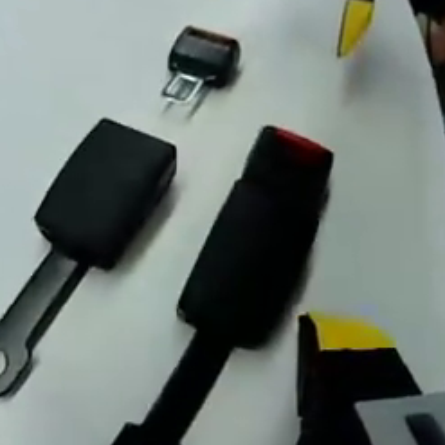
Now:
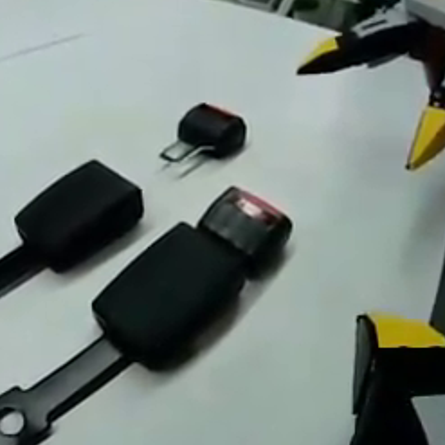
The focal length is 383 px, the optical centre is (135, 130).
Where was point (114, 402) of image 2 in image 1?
[230, 396]
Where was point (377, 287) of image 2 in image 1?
[410, 204]
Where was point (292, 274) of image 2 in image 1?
[338, 206]
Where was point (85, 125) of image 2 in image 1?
[56, 70]
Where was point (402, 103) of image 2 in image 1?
hidden
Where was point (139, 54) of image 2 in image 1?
out of view
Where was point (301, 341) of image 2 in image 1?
[368, 273]
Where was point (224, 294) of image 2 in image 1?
[308, 251]
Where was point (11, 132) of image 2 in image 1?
out of view
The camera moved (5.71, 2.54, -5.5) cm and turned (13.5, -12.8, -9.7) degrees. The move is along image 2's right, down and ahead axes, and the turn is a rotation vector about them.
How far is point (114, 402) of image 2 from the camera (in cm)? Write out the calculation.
Same point in image 1: (230, 396)
Lens distortion: too large to triangulate
Estimated depth ~ 15.3 cm
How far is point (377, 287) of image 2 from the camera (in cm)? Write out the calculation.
Same point in image 1: (410, 204)
Lens distortion: too large to triangulate
Estimated depth ~ 20.2 cm
